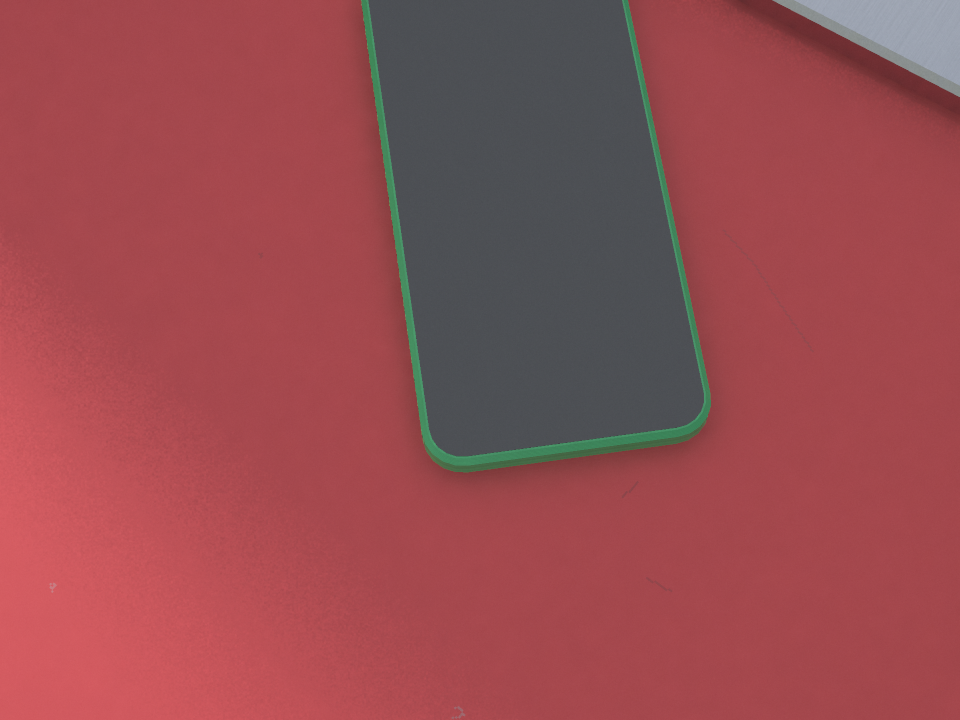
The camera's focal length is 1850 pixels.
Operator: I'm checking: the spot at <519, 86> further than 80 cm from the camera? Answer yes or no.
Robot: no
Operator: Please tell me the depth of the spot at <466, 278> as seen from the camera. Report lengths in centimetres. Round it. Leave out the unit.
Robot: 50
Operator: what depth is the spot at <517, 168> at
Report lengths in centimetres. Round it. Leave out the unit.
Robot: 52
